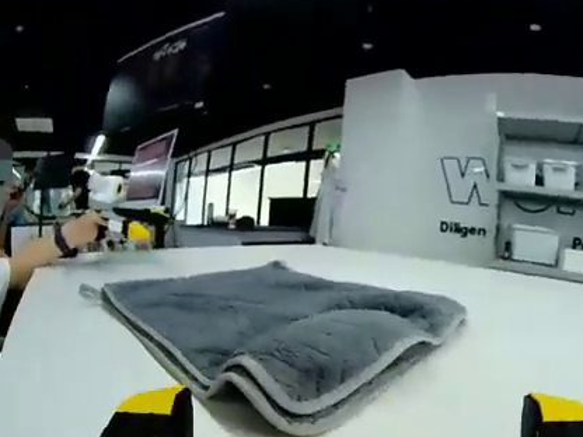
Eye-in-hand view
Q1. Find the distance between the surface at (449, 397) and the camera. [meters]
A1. 0.150 meters

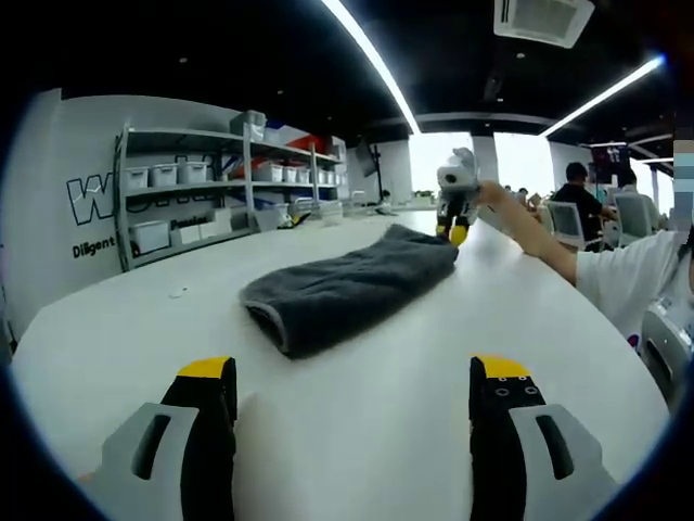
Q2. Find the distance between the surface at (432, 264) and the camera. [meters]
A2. 0.292 meters

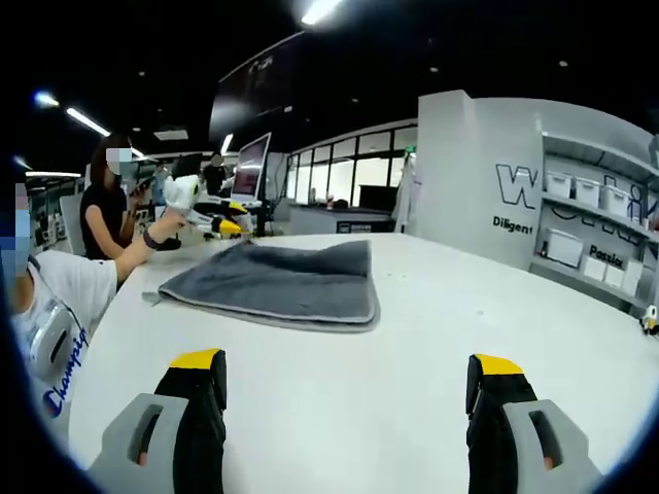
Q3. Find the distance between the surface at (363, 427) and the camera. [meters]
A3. 0.136 meters

